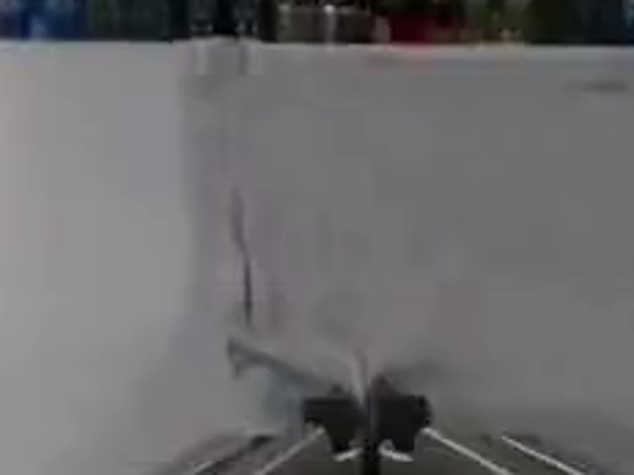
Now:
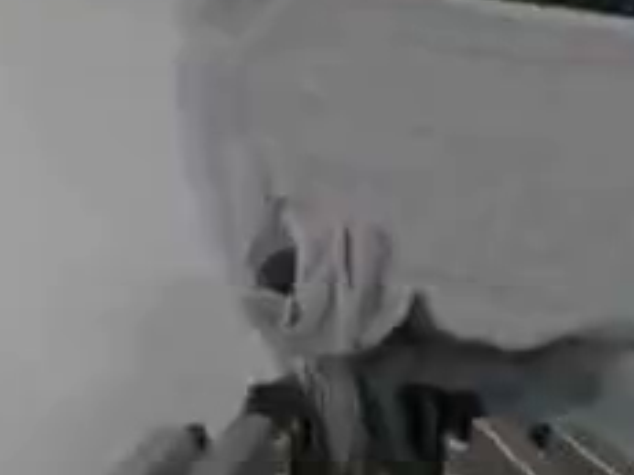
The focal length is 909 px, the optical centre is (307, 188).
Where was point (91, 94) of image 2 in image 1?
[123, 160]
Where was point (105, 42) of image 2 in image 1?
[130, 120]
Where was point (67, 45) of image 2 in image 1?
[103, 126]
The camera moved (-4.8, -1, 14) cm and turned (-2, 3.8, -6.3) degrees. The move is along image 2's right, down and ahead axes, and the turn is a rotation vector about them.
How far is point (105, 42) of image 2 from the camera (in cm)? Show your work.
Same point in image 1: (130, 120)
Lens distortion: small
Corrected for the turn = (130, 120) rotated by (2, -3.8, 6.3) degrees = (76, 64)
Disparity in x = 76 - 105 = -29 px
Pixels from centre = 76 - 307 = -231 px
Depth = (focal length · move right - pixels from centre · move ahead) / disparity = (909 · (-4.8) - (-231) · 14) / (-29) = (-4363.2 - (-3234)) / (-29) = -1129.2 / (-29) = 38.9 cm
